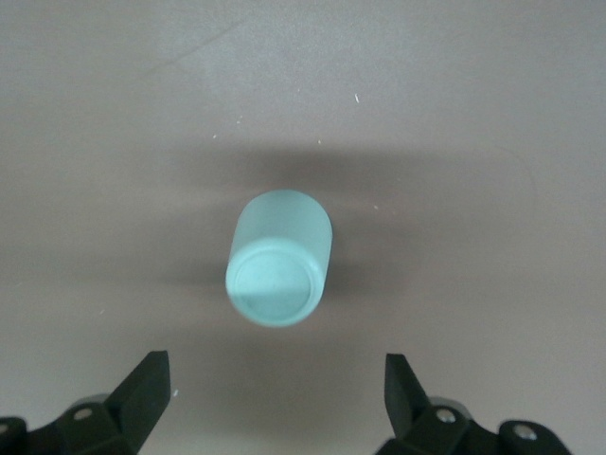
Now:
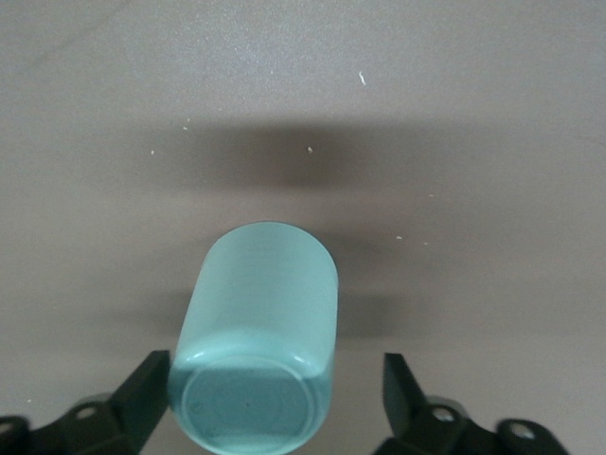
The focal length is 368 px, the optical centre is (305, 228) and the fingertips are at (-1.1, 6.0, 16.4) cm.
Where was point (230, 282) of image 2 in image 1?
[262, 218]
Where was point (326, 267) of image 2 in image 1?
[324, 221]
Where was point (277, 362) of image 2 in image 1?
[293, 257]
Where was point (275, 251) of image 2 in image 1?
[291, 204]
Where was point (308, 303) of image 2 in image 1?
[312, 235]
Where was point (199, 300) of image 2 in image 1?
[241, 229]
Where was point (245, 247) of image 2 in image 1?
[271, 200]
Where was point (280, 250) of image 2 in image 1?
[295, 202]
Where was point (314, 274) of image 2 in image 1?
[317, 221]
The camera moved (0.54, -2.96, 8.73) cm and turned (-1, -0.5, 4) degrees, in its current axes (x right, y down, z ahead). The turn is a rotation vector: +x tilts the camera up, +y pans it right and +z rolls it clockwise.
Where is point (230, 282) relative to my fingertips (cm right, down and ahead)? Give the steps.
Match in image 1: (262, 218)
Lens distortion: small
Corrected for the turn = (262, 218) rotated by (1, 0.5, -4) degrees = (264, 214)
Parallax in y = 214 - 282 = -68 px
Pixels from centre = 214 - 228 = -14 px
Depth = (focal length · move down - pixels from centre · move ahead) / parallax = (368 · (-2.96) - (-14) · 8.73) / (-68) = (-1089.28 - (-122.22)) / (-68) = -967.06 / (-68) = 14.2 cm
Right of the camera = (x - centre x) · depth / focal length = (230 - 305) · 14.2 / 368 = -2.9 cm
Down from the camera = (y - centre y) · depth / focal length = (282 - 228) · 14.2 / 368 = 2.1 cm
Offset = (right, down, depth) - fingertips = (-2.9, 2.1, 14.2) - (-1.1, 6.0, 16.4) = (-1.8, -3.9, -2.2) cm
Between the fingers? no
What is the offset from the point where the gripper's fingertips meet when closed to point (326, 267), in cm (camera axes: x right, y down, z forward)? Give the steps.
Match in image 1: (324, 221)
Lens distortion: small
Corrected for the turn = (324, 221) rotated by (1, 0.5, -4) degrees = (326, 213)
Parallax in y = 213 - 267 = -54 px
Pixels from centre = 213 - 228 = -15 px
Depth = (focal length · move down - pixels from centre · move ahead) / parallax = (368 · (-2.96) - (-15) · 8.73) / (-54) = (-1089.28 - (-130.95)) / (-54) = -958.33 / (-54) = 17.7 cm
Right of the camera = (x - centre x) · depth / focal length = (326 - 305) · 17.7 / 368 = 1.0 cm
Down from the camera = (y - centre y) · depth / focal length = (267 - 228) · 17.7 / 368 = 1.9 cm
Offset = (right, down, depth) - fingertips = (1.0, 1.9, 17.7) - (-1.1, 6.0, 16.4) = (2.1, -4.1, 1.3) cm
Between the fingers? no
